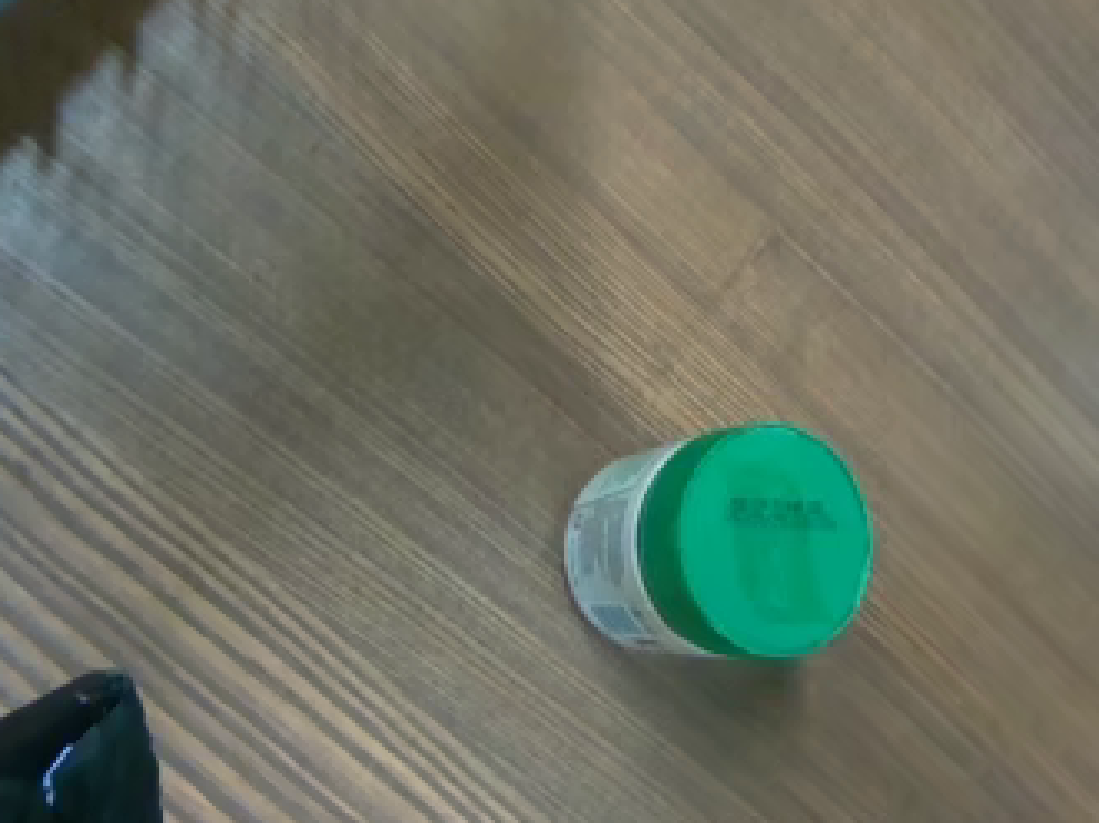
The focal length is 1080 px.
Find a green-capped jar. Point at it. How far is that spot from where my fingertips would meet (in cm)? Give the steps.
Where the fingertips would meet: pixel (666, 731), depth ≈ 9.5 cm
Green-capped jar: pixel (722, 529), depth ≈ 29.7 cm
Forward = object depth − fingertip depth = 29.7 − 9.5 = 20.2 cm
Right of the fingertips ≈ 1.3 cm
Down from the fingertips ≈ 1.6 cm
Straight-line distance = √(forward² + right² + down²) = √(20.2² + 1.3² + 1.6²) = 20.3 cm
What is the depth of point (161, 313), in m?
0.319
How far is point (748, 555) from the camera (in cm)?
30.0
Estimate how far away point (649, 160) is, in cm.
41.3
